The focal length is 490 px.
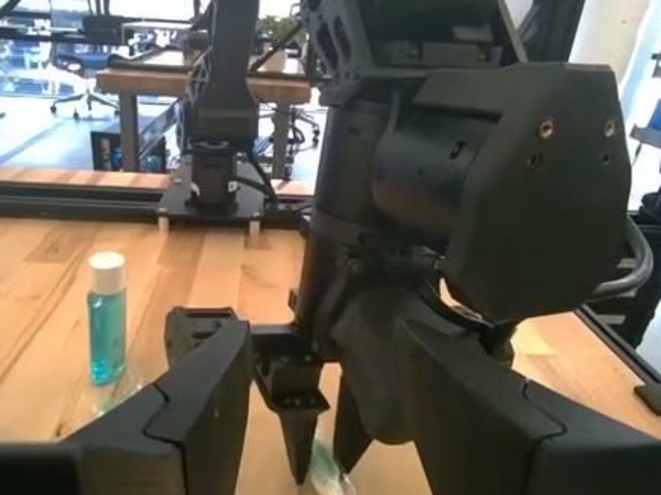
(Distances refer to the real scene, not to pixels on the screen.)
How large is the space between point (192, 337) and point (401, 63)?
0.145 m

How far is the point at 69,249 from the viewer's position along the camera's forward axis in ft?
1.619

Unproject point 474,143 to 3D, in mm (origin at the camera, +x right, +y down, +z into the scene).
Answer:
(41, -30, 145)

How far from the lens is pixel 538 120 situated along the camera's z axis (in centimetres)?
13.5

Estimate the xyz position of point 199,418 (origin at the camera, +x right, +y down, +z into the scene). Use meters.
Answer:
(-0.017, 0.022, 0.062)

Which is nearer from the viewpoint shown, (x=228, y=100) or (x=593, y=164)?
(x=593, y=164)

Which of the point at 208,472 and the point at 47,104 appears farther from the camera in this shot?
the point at 47,104

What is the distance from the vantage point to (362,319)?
0.687 ft

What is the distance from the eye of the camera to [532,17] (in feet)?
1.771

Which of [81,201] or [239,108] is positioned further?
[81,201]

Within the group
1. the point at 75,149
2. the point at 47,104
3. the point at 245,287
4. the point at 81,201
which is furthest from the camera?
the point at 47,104

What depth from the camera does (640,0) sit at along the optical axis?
359.7 cm

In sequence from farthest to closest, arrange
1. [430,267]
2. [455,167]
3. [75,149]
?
[75,149]
[430,267]
[455,167]

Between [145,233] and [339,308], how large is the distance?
15.50 inches

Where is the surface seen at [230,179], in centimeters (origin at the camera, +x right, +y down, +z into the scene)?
(-11.8, -7.9, 56.8)

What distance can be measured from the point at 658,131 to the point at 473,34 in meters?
4.034

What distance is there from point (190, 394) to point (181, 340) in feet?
0.547

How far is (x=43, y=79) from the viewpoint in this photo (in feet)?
12.486

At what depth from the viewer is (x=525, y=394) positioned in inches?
2.89

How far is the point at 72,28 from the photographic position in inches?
136.14

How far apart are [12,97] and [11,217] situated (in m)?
4.189

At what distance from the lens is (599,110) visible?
0.142 metres

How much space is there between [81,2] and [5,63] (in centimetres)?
81.1
